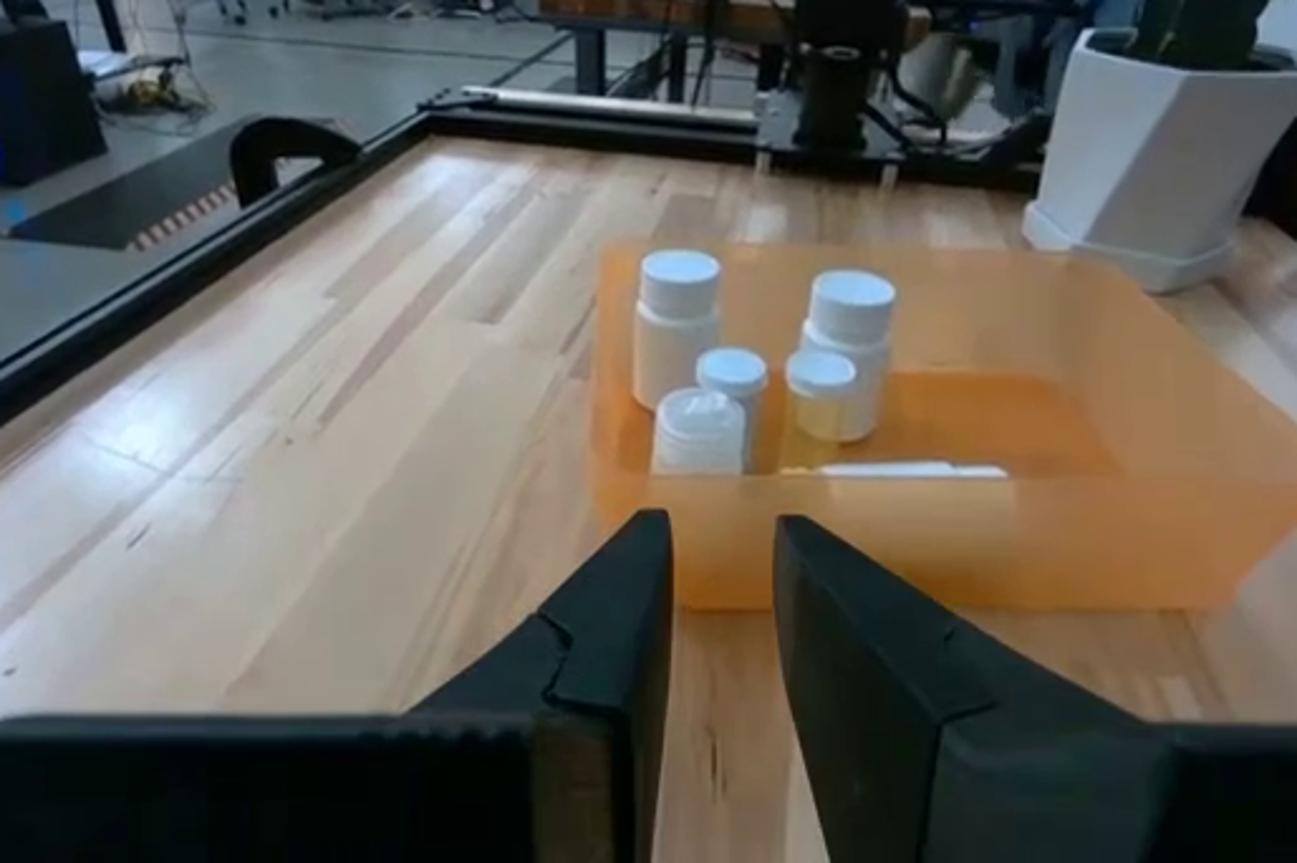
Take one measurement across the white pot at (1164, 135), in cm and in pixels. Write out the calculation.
Real size ≈ 12.3 cm
Edge pixels: (1060, 106), (1252, 182)
Size in the image = √((1252 − 1060)² + (182 − 106)²) = 206 px
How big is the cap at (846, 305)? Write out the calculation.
Real size ≈ 3.5 cm
Edge pixels: (810, 300), (892, 313)
Size in the image = √((892 − 810)² + (313 − 300)²) = 83 px
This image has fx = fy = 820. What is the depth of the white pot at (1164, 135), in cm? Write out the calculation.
Depth = focal length × real size ÷ size in the image = 820 × 12.3 ÷ 206 = 49.0 cm
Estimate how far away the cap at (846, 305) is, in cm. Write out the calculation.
Depth = focal length × real size ÷ size in the image = 820 × 3.5 ÷ 83 = 34.6 cm
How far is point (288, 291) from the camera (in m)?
0.492
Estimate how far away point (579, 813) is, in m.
0.052
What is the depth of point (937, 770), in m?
0.063
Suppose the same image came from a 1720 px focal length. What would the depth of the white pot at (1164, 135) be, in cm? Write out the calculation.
Depth = focal length × real size ÷ size in the image = 1720 × 12.3 ÷ 206 = 102.7 cm
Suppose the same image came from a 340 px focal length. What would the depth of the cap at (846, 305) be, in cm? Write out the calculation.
Depth = focal length × real size ÷ size in the image = 340 × 3.5 ÷ 83 = 14.3 cm
